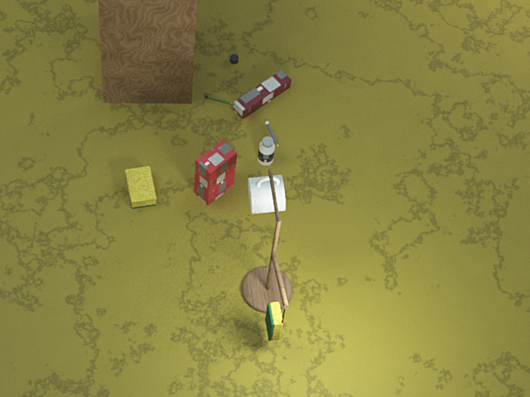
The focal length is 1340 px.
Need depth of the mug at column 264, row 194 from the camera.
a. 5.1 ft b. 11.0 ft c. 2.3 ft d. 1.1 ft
b

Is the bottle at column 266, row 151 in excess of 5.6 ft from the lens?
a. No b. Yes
b

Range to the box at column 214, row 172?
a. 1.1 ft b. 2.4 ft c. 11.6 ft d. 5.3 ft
c

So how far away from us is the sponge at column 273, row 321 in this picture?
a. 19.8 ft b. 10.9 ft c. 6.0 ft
b

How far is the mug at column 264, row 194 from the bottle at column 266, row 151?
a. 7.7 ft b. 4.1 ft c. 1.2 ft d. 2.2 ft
c

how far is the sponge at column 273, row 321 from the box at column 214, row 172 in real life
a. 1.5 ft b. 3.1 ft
a

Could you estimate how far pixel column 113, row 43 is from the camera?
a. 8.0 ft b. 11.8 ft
b

